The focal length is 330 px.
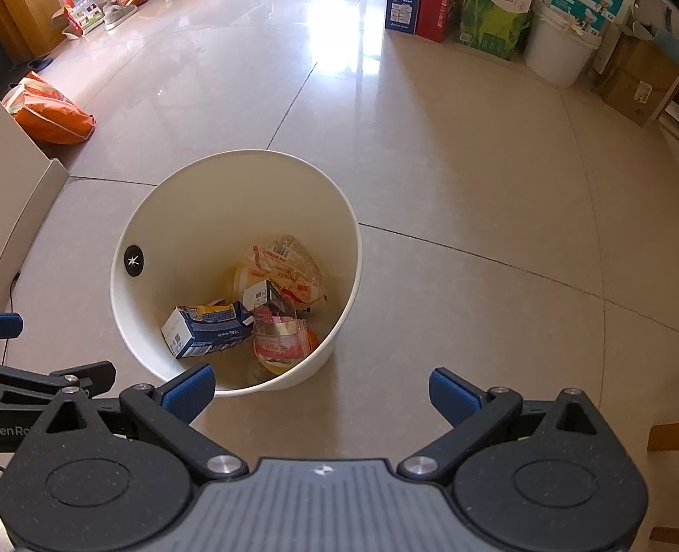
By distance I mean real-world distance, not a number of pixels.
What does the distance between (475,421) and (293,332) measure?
0.966 ft

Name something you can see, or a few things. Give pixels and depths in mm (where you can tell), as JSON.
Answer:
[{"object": "blue-and-white carton", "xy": [205, 327], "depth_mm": 339}, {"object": "white bucket", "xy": [558, 47]}, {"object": "orange bag", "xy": [53, 114]}, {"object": "red crumpled wrapper", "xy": [279, 338], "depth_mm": 354}, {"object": "clear printed wrapper", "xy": [294, 262]}]

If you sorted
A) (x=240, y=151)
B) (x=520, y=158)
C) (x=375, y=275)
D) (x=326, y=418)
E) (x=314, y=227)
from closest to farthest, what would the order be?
(x=240, y=151), (x=314, y=227), (x=326, y=418), (x=375, y=275), (x=520, y=158)

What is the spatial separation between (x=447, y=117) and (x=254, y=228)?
1.886 ft

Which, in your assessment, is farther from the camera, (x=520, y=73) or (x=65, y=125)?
(x=520, y=73)

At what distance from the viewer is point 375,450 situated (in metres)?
0.456

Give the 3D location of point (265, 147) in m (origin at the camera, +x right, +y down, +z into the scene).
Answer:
(-0.157, -0.279, 0.668)

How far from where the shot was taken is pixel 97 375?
142 mm

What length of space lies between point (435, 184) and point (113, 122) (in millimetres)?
896

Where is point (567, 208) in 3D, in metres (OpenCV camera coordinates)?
(0.533, -0.160, 0.630)

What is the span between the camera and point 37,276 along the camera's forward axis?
551 mm

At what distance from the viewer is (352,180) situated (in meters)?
0.635

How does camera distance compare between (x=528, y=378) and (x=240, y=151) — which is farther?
(x=528, y=378)

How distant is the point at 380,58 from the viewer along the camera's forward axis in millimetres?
814

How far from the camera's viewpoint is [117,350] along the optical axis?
1.638ft

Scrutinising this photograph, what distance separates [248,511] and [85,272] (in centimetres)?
73.5

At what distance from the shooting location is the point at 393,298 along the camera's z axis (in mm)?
547

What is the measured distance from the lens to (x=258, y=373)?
0.444 meters
